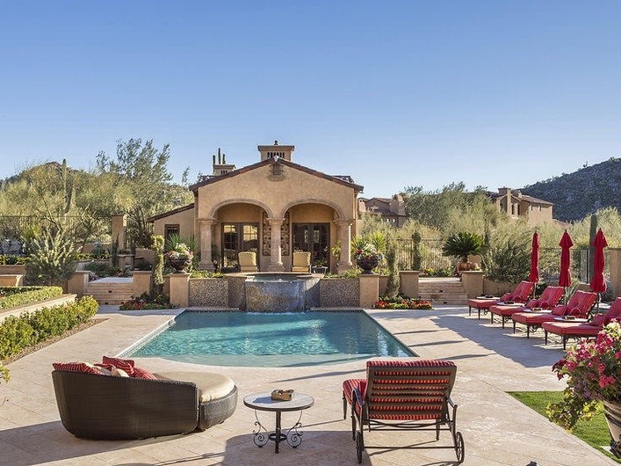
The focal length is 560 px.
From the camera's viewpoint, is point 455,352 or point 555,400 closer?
point 555,400

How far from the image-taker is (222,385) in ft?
22.4

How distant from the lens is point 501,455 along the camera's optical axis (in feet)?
19.4

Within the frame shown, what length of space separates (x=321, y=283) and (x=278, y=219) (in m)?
6.14

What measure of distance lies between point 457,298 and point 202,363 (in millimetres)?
13134

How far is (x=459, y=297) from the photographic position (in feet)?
70.4

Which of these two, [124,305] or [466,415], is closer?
[466,415]

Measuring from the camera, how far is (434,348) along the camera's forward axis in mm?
12017

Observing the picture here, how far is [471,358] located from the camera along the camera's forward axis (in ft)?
36.2

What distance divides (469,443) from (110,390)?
3963 mm

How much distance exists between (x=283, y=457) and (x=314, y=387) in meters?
2.96

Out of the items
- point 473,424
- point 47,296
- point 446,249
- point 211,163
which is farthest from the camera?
point 211,163

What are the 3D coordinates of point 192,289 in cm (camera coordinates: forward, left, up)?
(1968, 418, -201)

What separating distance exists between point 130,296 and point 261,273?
5.41 m

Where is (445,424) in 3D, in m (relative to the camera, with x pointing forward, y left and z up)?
(6.49, -1.53, -2.18)

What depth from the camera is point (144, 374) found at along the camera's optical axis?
634cm

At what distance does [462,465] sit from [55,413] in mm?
5058

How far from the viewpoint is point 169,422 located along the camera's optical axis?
243 inches

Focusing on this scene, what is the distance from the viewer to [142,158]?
45.2 m

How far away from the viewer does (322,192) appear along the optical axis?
2592 centimetres

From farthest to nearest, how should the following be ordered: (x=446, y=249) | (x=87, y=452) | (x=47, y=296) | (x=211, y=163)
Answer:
1. (x=211, y=163)
2. (x=446, y=249)
3. (x=47, y=296)
4. (x=87, y=452)

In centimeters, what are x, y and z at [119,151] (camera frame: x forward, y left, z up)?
(4491, 1554, 662)

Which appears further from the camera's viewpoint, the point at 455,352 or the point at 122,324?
the point at 122,324
